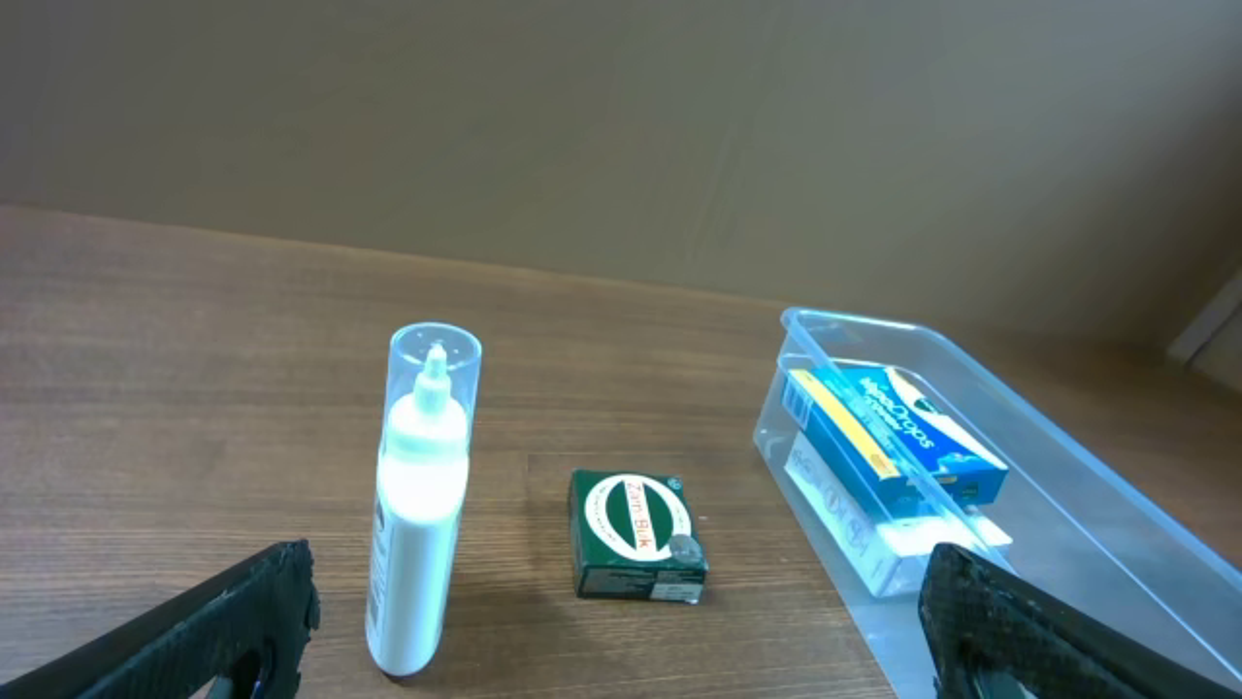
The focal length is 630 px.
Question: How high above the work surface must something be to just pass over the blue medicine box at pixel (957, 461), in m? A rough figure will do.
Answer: 0.08

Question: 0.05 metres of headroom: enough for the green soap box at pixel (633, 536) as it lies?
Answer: Yes.

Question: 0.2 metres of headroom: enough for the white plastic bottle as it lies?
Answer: Yes.

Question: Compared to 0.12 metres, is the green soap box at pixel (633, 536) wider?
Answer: No.

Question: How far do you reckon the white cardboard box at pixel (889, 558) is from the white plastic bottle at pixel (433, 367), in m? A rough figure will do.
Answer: 0.24

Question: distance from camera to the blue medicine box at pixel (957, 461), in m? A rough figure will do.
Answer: 0.34

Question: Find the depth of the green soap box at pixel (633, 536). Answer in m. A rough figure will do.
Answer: 0.31

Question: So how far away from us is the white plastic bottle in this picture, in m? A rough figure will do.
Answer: 0.20

